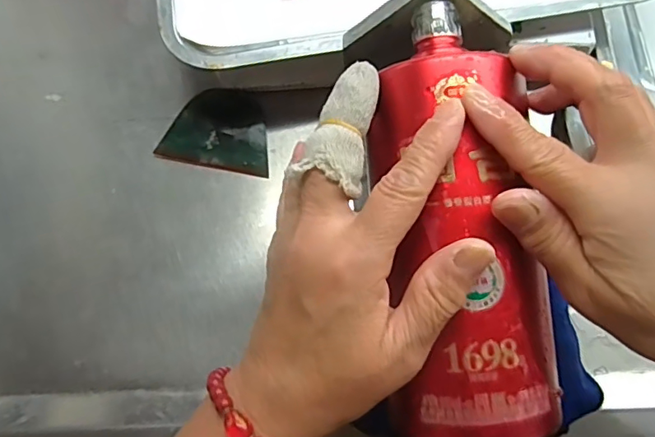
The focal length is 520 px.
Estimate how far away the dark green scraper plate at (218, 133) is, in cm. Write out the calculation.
Edge pixels: (153, 153), (268, 153)
True size ~ 8.4 cm
Apparent size = 268 - 153 = 115 px
Distance = focal length * true size / apparent size = 520 * 8.4 / 115 = 38.0 cm
